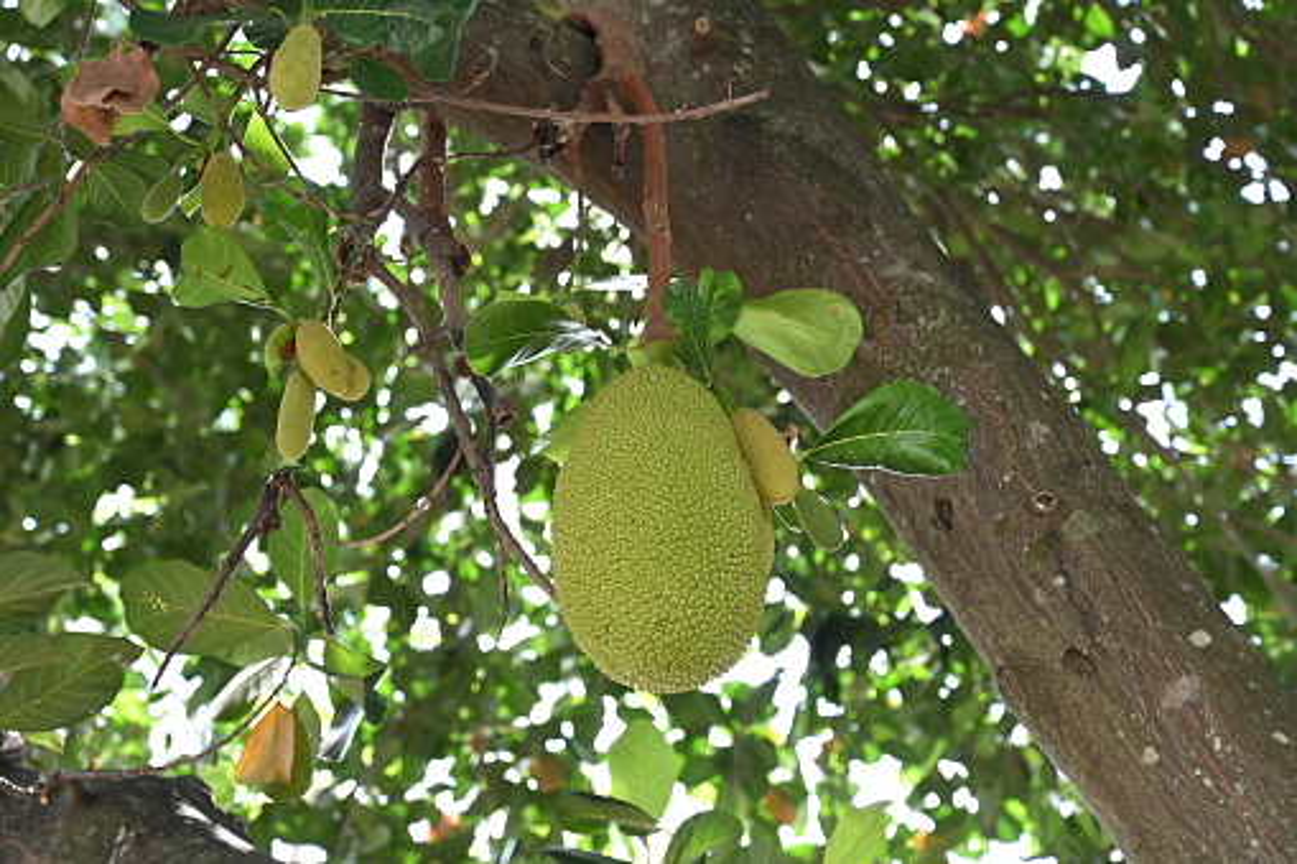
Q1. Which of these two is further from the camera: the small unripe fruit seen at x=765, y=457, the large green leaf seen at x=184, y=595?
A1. the large green leaf

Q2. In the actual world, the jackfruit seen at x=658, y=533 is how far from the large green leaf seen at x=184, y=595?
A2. 2.2 feet

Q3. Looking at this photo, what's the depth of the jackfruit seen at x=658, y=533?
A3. 6.4 feet

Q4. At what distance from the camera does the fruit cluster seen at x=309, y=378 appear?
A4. 7.0 feet

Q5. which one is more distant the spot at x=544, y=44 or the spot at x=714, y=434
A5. the spot at x=544, y=44

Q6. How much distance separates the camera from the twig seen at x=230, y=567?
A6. 7.3 feet

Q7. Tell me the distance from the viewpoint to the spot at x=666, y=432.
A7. 6.5 feet

